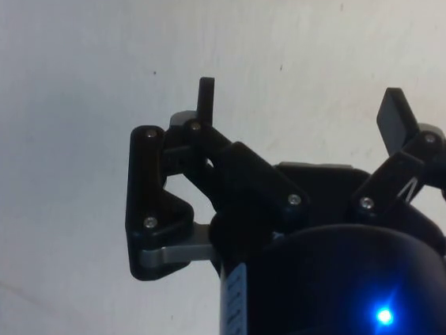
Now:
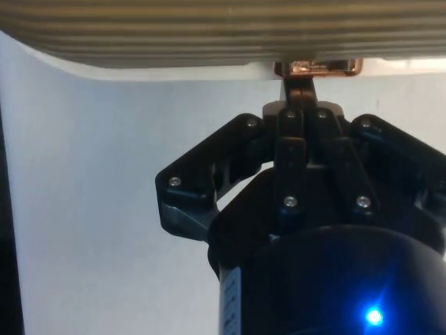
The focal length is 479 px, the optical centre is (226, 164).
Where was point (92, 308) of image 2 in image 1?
[50, 217]
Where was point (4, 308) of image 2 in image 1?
out of view
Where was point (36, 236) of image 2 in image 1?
out of view
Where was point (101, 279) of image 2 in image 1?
[59, 188]
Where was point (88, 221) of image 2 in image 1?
[45, 127]
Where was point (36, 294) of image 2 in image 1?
out of view
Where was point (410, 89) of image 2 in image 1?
out of view
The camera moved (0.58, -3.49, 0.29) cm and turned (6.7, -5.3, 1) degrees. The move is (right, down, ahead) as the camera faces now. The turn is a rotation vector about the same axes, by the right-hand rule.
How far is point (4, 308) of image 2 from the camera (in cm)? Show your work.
Match in image 1: out of view, so can't triangulate
Depth by eye ≈ 165.6 cm
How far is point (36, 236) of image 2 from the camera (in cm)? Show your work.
Match in image 1: out of view, so can't triangulate
Depth by eye ≈ 49.9 cm
